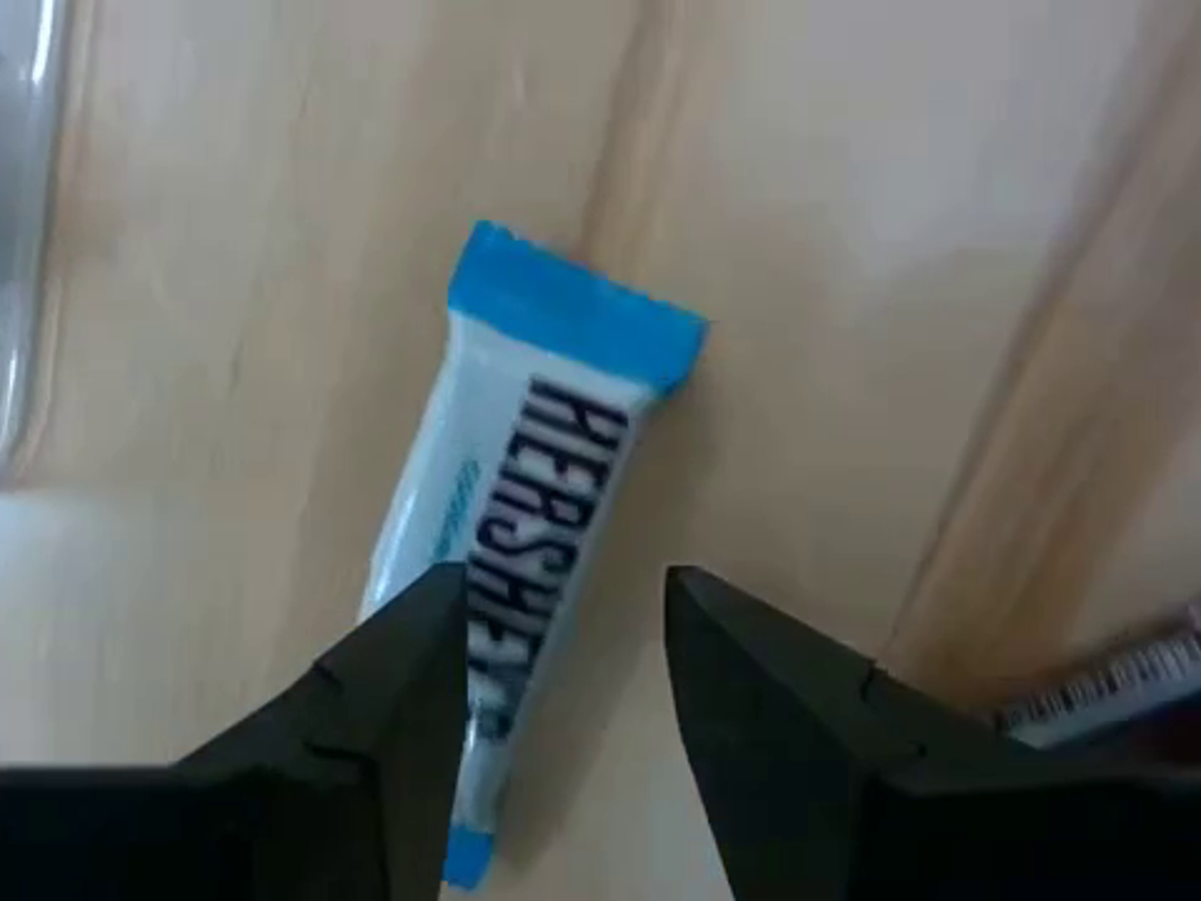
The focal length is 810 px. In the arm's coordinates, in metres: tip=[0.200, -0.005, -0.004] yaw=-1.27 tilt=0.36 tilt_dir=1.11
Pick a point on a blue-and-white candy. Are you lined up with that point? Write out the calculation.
Blue-and-white candy: pixel (541, 511)
Going straight down, the gripper lands at: (569, 598)
Gap right in the picture ≈ -0.003 m
Gap up in the picture ≈ 0.013 m
Picture right, in the arm's axes = (cos(yaw), sin(yaw)) = (cos(-1.27), sin(-1.27)) = (0.296, -0.955)
Picture up, in the arm's axes = (-sin(yaw), cos(yaw)) = (0.955, 0.296)
Move = gap right × picture right + gap up × picture up = -0.003 × (0.296, -0.955) + 0.013 × (0.955, 0.296) = (0.012, 0.007) m
Goal = tip + move = (0.200, -0.005) + (0.012, 0.007) = (0.212, 0.002) m
Length of the move = √(0.012² + 0.007²) = 0.014 m
Lined up (within 0.02 m)? 0.014 < 0.02, so yes
